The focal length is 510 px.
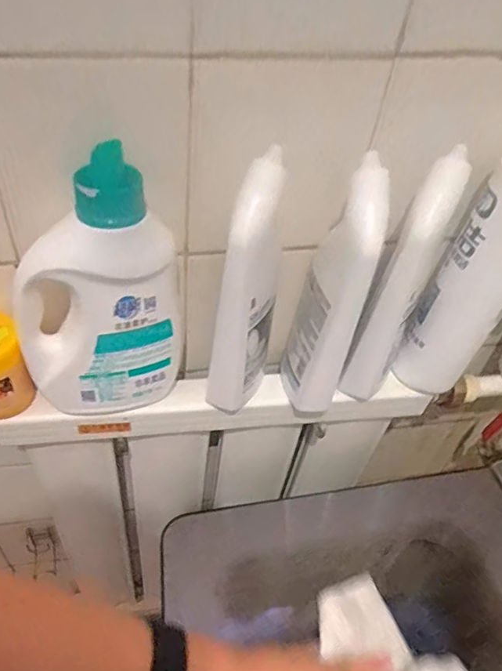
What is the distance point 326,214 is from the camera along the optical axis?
1.690 ft

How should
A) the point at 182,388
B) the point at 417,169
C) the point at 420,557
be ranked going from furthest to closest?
the point at 420,557
the point at 182,388
the point at 417,169

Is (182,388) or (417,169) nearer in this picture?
(417,169)

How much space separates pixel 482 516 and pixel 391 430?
0.622 ft

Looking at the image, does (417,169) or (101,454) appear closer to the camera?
(417,169)

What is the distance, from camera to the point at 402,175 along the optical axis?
495 mm

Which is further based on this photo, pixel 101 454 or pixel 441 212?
pixel 101 454

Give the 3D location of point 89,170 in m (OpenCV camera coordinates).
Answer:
(-0.121, -0.119, 0.396)

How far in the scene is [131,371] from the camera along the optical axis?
0.489m

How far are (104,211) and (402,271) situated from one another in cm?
25.5

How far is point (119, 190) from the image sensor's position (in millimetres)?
397

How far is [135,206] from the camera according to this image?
0.406m

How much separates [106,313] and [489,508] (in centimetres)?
65.4

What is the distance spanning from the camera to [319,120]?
0.461 metres

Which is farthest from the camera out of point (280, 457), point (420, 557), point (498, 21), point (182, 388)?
point (420, 557)

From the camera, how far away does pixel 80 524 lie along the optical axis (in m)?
0.778

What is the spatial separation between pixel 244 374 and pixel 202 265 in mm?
115

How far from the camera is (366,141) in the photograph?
1.562 feet

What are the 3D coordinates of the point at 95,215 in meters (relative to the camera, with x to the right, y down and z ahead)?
(-0.118, -0.087, 0.395)

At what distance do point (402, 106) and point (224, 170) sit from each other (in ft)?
0.490

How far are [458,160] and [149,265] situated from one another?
258 millimetres

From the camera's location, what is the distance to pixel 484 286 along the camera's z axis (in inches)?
20.29

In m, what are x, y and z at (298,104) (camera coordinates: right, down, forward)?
(0.035, -0.176, 0.451)
